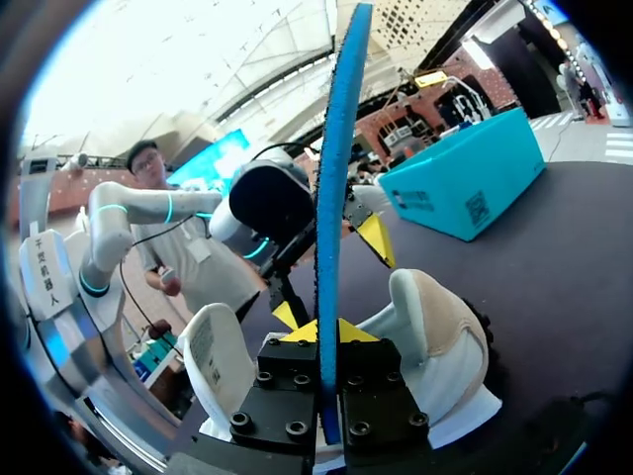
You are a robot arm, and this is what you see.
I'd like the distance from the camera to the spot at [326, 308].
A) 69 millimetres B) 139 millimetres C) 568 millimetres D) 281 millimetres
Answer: A
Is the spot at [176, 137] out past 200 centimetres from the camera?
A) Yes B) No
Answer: A
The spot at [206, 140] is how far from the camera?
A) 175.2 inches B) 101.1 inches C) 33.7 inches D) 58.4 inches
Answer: A
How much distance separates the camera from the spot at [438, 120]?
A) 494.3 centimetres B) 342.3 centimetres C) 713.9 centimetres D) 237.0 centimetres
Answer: A
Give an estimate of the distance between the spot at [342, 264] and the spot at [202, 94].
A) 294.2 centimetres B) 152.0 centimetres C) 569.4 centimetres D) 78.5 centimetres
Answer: C
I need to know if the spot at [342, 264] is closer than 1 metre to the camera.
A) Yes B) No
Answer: A
